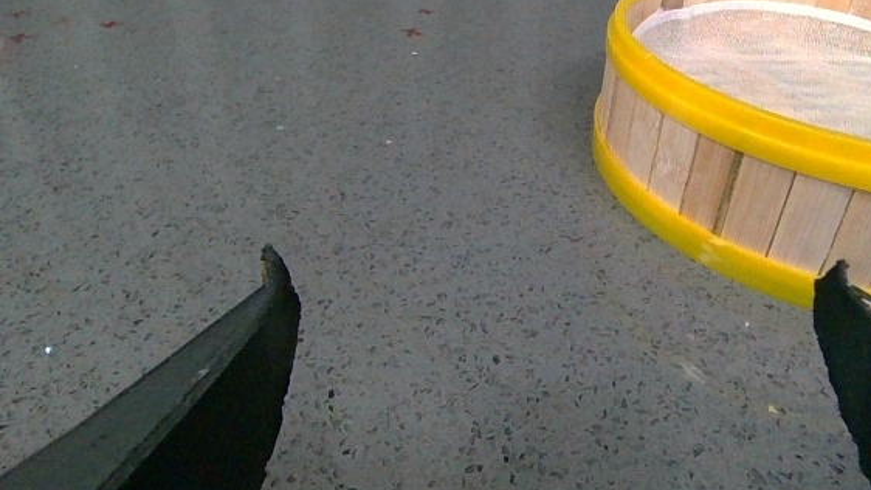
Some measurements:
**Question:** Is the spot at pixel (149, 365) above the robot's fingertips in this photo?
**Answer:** No.

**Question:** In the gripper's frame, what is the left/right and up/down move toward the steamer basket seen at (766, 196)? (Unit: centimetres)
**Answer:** 8.4 centimetres right, 4.5 centimetres down.

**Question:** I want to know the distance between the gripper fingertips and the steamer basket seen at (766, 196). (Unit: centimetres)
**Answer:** 13.8 centimetres.

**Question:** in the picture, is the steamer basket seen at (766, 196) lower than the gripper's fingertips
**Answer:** No.

